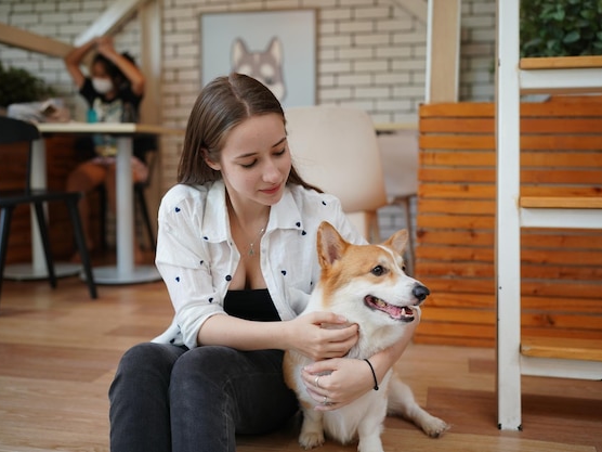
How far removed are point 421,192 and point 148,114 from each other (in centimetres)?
335

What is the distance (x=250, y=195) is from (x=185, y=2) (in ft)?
13.2

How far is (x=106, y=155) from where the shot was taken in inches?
166

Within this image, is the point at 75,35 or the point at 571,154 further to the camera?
the point at 75,35

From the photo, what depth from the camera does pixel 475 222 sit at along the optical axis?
215 cm

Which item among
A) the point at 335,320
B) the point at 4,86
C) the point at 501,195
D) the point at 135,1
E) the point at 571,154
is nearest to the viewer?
the point at 335,320

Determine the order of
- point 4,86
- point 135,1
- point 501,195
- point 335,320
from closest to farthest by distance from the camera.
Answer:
1. point 335,320
2. point 501,195
3. point 4,86
4. point 135,1

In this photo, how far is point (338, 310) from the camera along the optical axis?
3.98ft

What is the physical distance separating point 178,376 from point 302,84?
3.74 m

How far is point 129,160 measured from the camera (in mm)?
3473

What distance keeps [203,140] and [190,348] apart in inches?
18.6

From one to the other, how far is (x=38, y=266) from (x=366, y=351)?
2.98 metres

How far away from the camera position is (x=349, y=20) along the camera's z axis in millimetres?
4476

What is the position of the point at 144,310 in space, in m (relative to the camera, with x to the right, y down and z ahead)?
(-0.73, 0.39, 2.73)

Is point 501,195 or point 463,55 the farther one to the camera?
point 463,55

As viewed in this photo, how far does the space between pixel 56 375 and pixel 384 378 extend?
44.0 inches

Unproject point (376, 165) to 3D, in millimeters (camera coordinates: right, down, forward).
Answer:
(296, -238, 2276)

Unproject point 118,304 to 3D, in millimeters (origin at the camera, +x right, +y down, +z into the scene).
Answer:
(-896, 383, 2880)

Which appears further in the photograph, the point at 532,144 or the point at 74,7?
the point at 74,7

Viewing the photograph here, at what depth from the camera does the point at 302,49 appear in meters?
4.58

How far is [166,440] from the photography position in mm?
1094

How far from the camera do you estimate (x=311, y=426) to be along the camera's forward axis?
137 centimetres

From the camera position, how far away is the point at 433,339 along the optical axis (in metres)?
2.21
